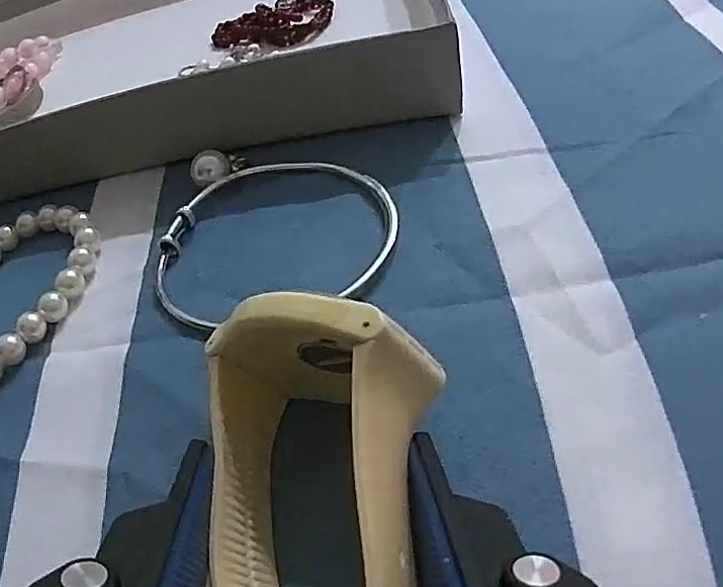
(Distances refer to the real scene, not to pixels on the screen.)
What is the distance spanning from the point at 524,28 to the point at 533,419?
190 millimetres

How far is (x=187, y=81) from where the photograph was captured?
7.52 inches

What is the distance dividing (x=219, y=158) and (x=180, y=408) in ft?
0.30

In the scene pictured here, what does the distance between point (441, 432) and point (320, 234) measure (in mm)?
74

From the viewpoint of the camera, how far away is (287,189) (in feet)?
0.65

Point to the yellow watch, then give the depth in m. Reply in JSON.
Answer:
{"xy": [322, 452], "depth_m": 0.135}

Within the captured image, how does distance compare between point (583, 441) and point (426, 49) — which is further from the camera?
point (426, 49)

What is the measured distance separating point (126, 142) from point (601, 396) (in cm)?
17.5

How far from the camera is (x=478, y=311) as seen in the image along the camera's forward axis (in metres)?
0.15

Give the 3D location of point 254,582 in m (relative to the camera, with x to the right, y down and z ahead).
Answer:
(-0.019, 0.053, 0.105)

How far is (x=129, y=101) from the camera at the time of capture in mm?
195

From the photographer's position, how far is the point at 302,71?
0.631 ft

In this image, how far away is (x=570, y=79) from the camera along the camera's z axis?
0.719 ft

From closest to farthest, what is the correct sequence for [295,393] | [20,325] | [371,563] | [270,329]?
1. [371,563]
2. [270,329]
3. [295,393]
4. [20,325]

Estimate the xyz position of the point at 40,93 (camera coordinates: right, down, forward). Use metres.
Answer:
(-0.164, -0.105, 0.280)

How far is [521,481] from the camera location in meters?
0.12

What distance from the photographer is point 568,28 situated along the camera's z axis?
249 mm

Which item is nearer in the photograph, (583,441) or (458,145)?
(583,441)
